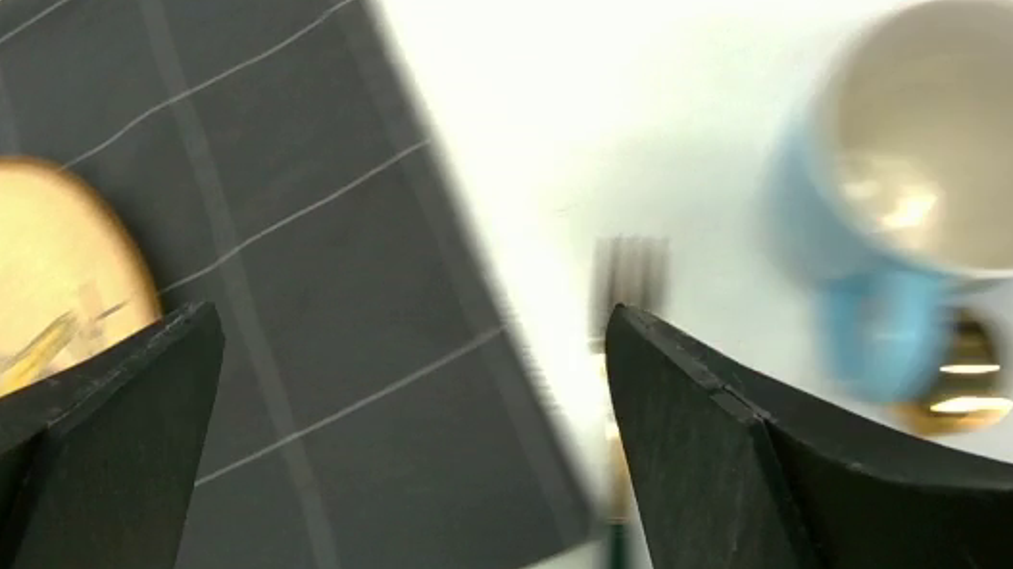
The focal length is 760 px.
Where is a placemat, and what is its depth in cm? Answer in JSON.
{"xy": [198, 68], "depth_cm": 38.3}
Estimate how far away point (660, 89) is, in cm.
32.8
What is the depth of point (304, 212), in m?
0.349
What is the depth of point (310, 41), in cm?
37.2
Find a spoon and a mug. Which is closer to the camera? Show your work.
Spoon: at (967, 398), depth ~ 25.8 cm
Mug: at (900, 202), depth ~ 29.4 cm
Compare the depths: 25.8 < 29.4
Answer: spoon
